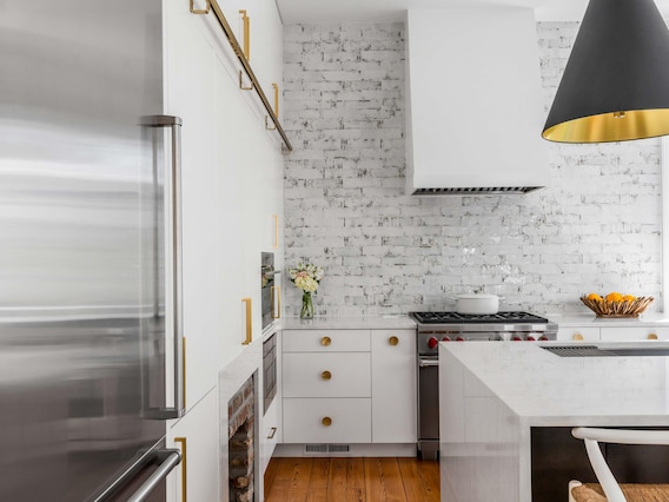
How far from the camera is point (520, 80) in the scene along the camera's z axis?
3722 millimetres

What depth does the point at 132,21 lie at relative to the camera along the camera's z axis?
1098 millimetres

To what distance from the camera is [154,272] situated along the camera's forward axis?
1.15 m

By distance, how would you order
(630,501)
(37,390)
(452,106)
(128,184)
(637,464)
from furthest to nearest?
(452,106) > (637,464) > (630,501) > (128,184) > (37,390)

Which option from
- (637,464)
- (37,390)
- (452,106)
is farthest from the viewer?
(452,106)

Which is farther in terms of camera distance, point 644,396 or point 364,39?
point 364,39

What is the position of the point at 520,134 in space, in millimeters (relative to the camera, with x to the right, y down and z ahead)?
(1213, -759, 3668)

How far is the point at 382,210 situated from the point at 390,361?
1135mm

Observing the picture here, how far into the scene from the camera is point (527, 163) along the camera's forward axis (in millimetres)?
3642

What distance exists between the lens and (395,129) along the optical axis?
4.12m

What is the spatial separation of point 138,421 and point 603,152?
3.97 meters

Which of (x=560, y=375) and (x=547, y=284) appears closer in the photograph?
(x=560, y=375)

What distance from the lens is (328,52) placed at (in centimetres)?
412

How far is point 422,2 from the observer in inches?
149

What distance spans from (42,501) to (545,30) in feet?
14.3

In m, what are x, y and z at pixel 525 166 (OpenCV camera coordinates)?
(1.24, -0.55, 3.64)

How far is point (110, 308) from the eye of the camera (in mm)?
938

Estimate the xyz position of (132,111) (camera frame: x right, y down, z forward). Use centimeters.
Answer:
(-39, -27, 108)

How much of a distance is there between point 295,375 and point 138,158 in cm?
269

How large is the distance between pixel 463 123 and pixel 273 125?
1270 mm

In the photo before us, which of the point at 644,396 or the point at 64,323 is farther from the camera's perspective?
the point at 644,396

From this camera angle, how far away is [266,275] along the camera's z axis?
10.1 ft

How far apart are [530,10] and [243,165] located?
8.43 feet
